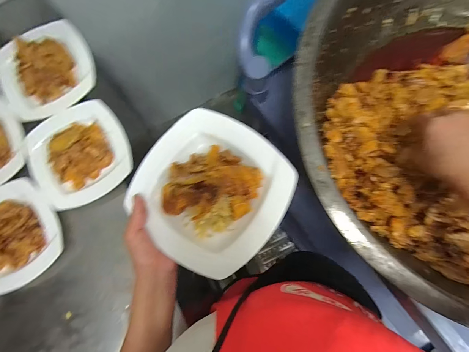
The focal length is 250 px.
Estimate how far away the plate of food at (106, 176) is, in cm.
52.0
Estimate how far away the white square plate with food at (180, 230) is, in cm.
34.3
